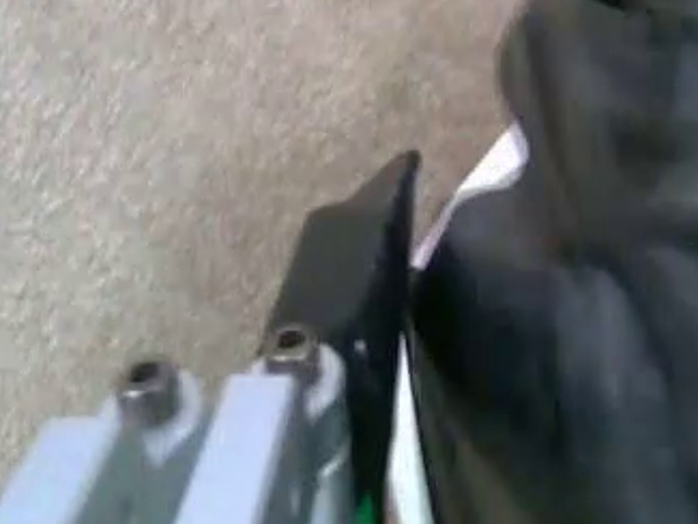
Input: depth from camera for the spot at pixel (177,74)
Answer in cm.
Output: approx. 31.3 cm
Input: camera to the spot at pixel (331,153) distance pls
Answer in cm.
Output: approx. 33.3 cm
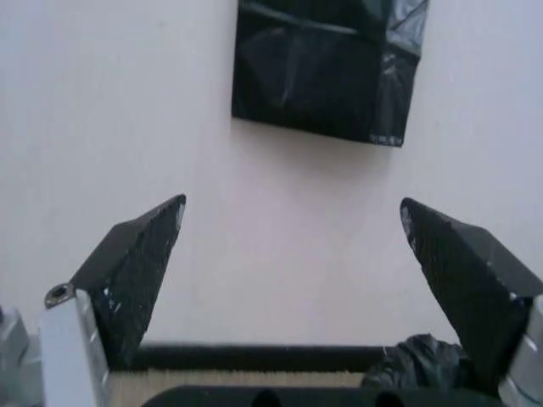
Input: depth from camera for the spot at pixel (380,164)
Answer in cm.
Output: approx. 52.0 cm
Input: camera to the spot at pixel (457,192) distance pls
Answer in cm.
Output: approx. 55.4 cm
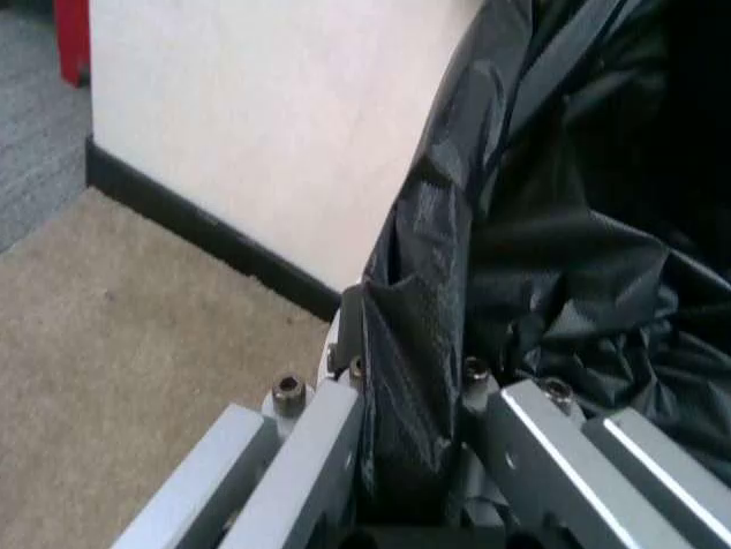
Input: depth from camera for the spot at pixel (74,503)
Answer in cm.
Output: approx. 34.1 cm
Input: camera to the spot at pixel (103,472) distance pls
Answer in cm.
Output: approx. 36.4 cm
